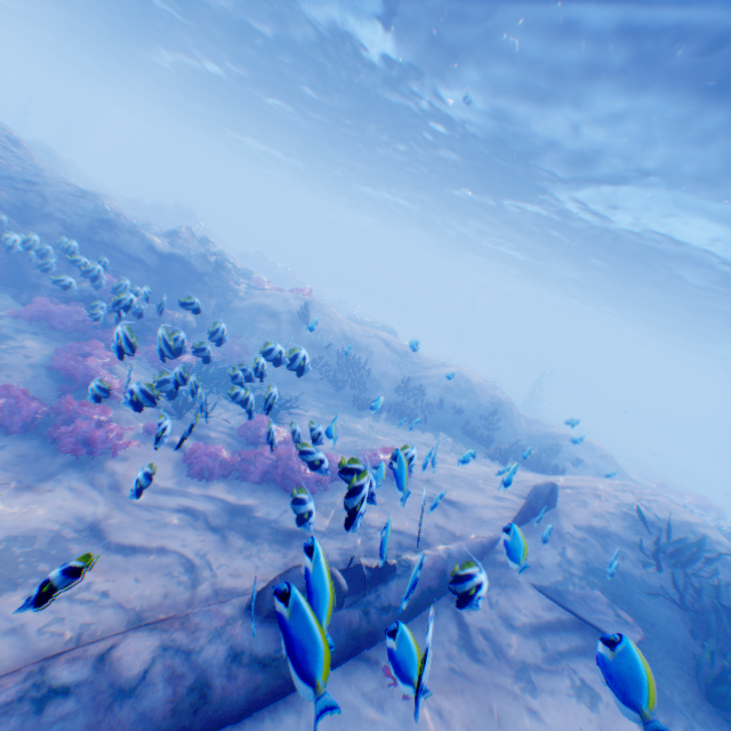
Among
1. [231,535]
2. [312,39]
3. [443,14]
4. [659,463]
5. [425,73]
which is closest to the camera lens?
[231,535]

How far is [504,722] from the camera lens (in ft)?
16.8

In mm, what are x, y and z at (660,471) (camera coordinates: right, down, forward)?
(28576, 10226, 35375)

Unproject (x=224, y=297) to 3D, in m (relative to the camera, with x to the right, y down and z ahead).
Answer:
(-6.43, -3.10, 16.66)

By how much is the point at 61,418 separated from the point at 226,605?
18.4ft

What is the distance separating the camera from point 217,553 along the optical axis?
6629 millimetres

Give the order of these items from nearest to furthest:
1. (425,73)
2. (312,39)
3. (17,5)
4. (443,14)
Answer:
(443,14) → (425,73) → (312,39) → (17,5)

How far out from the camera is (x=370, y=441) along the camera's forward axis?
12258mm

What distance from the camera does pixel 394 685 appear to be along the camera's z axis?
5289 mm

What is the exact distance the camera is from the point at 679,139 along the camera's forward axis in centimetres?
1080

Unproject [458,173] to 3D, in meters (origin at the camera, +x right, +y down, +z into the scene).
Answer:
(5.27, -10.90, 20.70)

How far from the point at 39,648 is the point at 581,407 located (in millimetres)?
71328

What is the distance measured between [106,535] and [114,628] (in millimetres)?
1681

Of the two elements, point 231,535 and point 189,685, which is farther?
point 231,535

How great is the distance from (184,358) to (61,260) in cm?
477

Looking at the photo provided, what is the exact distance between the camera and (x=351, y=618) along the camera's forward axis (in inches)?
217

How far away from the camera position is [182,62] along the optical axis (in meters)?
22.7

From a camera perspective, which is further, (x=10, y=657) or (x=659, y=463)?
(x=659, y=463)

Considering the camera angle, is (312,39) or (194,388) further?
(312,39)

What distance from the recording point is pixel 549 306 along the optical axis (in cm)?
5897

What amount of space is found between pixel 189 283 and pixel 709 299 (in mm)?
30109

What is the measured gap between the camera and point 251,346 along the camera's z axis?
51.8 feet

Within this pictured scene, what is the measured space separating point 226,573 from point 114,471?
322 cm
